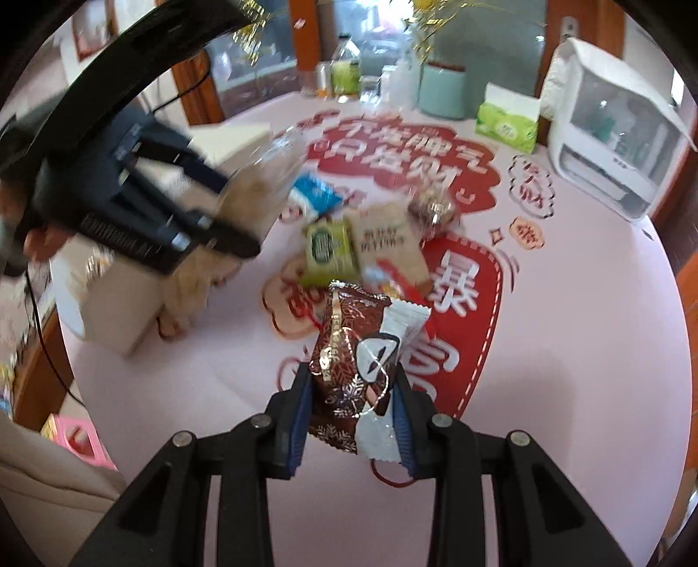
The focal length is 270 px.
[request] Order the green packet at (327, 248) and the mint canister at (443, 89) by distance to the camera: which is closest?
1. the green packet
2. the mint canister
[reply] 1. the green packet
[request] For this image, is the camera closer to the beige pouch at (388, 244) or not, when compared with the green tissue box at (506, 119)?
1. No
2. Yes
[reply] 2. Yes
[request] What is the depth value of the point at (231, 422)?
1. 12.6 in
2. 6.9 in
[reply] 2. 6.9 in
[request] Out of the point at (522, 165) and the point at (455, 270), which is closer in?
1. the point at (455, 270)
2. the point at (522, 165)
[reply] 1. the point at (455, 270)
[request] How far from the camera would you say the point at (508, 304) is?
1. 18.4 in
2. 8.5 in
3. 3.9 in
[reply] 2. 8.5 in
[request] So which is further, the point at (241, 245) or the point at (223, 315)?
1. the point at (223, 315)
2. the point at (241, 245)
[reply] 1. the point at (223, 315)
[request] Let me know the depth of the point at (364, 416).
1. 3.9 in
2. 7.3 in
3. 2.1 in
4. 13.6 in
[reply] 1. 3.9 in
